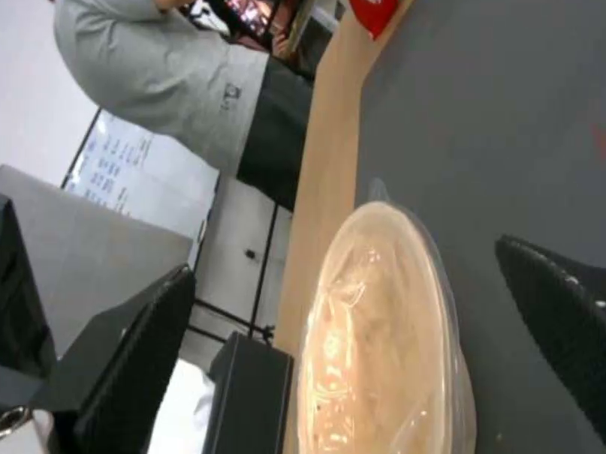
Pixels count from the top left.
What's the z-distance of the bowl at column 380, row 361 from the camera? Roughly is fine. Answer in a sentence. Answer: It's about 281 millimetres away.
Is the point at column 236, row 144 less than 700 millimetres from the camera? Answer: No
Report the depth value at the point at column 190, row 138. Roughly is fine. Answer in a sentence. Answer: I'd estimate 1216 millimetres.
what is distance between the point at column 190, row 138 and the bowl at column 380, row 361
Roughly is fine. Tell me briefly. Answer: Close to 1069 millimetres.
